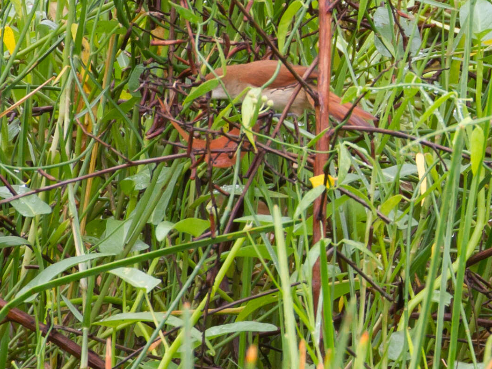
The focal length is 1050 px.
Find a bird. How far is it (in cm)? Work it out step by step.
Position in the image: (281, 89)
Edges: (207, 74), (374, 118)
Size in the image = sqrt((374 - 207)^2 + (118 - 74)^2) = 173 px
Actual size: about 13.1 cm
Distance = focal length * actual size / size in the image = 1050 * 13.1 / 173 = 79.5 cm
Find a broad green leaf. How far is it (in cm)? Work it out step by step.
Position in the image: (56, 272)
Edges: (16, 295), (107, 253)
Size in the image = sqrt((107 - 16)^2 + (295 - 253)^2) = 100 px
Actual size: about 5.9 cm
Distance = focal length * actual size / size in the image = 1050 * 5.9 / 100 = 62.0 cm
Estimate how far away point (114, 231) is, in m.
0.676
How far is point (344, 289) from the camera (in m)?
0.663
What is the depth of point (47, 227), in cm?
72.4
